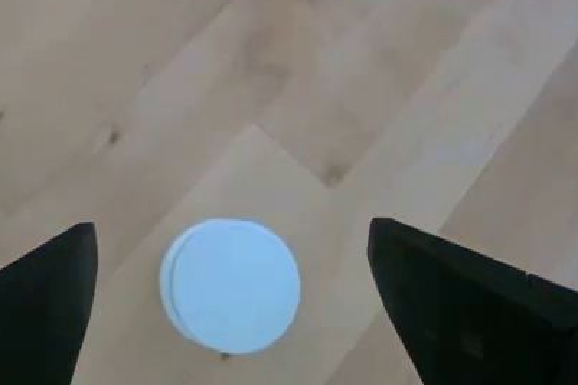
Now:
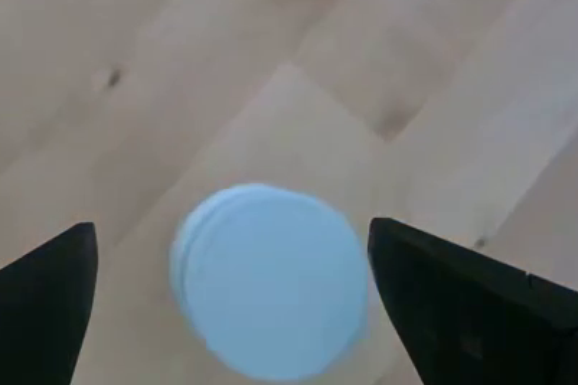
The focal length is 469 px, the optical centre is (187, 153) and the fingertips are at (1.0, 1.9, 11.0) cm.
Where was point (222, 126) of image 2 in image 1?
[200, 173]
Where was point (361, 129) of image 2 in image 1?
[309, 178]
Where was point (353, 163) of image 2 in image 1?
[303, 205]
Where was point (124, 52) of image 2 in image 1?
[122, 116]
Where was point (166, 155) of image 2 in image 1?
[155, 196]
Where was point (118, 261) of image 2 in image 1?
[116, 282]
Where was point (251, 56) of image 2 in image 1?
[223, 120]
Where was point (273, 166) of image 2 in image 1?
[240, 206]
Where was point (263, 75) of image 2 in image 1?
[232, 135]
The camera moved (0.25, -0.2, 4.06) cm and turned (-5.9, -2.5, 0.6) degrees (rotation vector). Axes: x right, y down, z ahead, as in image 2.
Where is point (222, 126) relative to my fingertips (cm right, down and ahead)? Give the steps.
Match in image 1: (200, 173)
Lens distortion: small
Corrected for the turn = (200, 173) rotated by (5.9, 2.5, -0.6) degrees = (221, 124)
Disparity in y = 124 - 126 = -2 px, too small to triangulate
Depth ≈ 15.9 cm
Right of the camera = (x - centre x) × depth / focal length = (222 - 187) × 15.9 / 469 = 1.2 cm
Down from the camera = (y - centre y) × depth / focal length = (126 - 153) × 15.9 / 469 = -0.9 cm
Offset = (right, down, depth) - fingertips = (1.2, -0.9, 15.9) - (1.0, 1.9, 11.0) = (0.2, -2.8, 4.9) cm
Is that point where the fingertips would close? no
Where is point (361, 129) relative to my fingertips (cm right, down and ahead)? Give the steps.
Match in image 1: (309, 178)
Lens distortion: small
Corrected for the turn = (309, 178) rotated by (5.9, 2.5, -0.6) degrees = (331, 128)
Disparity in x = 331 - 361 = -30 px
Pixels from centre = 331 - 187 = 144 px
Depth = (focal length × move right - pixels from centre × move ahead) / disparity = (469 × 0.25 - 144 × 4.06) / (-30) = (117.25 - 584.64) / (-30) = -467.39 / (-30) = 15.6 cm
Right of the camera = (x - centre x) × depth / focal length = (361 - 187) × 15.6 / 469 = 5.8 cm
Down from the camera = (y - centre y) × depth / focal length = (129 - 153) × 15.6 / 469 = -0.8 cm
Offset = (right, down, depth) - fingertips = (5.8, -0.8, 15.6) - (1.0, 1.9, 11.0) = (4.8, -2.7, 4.6) cm
Is that point where the fingertips would close? no
